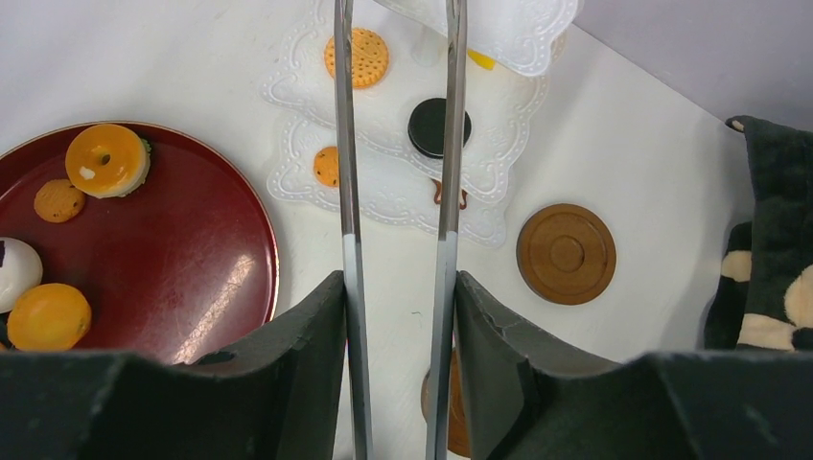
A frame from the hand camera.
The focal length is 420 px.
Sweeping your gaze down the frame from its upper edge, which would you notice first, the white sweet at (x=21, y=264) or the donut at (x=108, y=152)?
The donut
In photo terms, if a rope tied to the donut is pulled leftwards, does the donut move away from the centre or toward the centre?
Away from the centre
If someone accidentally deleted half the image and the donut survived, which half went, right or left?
Right
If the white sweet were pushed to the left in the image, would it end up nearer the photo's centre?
No
